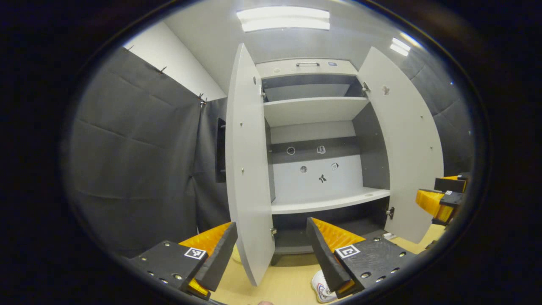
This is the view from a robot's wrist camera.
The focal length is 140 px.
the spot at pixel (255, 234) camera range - 27.2 cm
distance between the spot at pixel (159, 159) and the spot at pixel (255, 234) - 87.0 cm
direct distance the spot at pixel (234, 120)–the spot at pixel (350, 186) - 73.4 cm
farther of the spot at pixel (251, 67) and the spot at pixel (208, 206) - the spot at pixel (208, 206)
